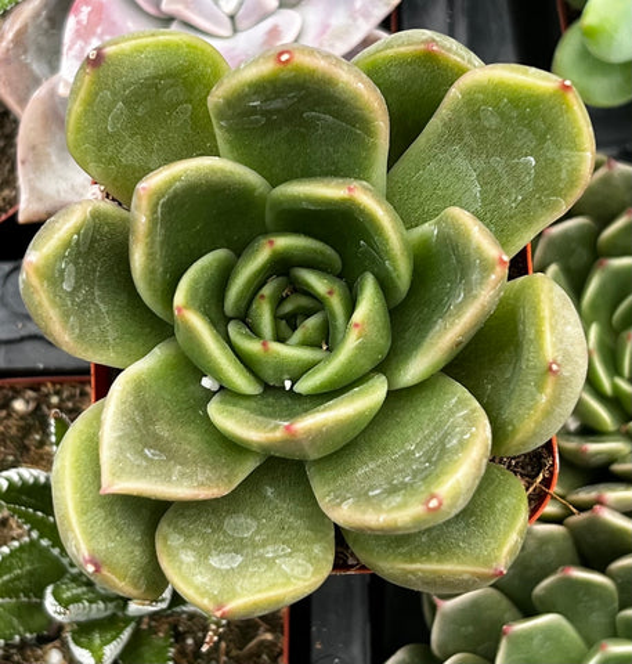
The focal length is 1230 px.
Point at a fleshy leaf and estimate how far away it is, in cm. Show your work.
Location: (498, 154)
Opposite edges: (390, 201), (587, 115)
Size in the image = √((587 - 390)² + (201 - 115)²) = 215 px
True size ≈ 3.3 cm
Distance = focal length · true size / size in the image = 1230 · 3.3 / 215 = 18.9 cm
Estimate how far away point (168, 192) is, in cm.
18.1
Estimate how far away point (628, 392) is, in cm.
24.5
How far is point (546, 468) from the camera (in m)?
0.218
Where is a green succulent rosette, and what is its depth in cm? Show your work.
Location: (307, 313)
Opposite edges: (203, 607), (415, 31)
Size in the image = √((415 - 203)² + (607 - 31)²) = 614 px
True size ≈ 9.4 cm
Distance = focal length · true size / size in the image = 1230 · 9.4 / 614 = 18.8 cm
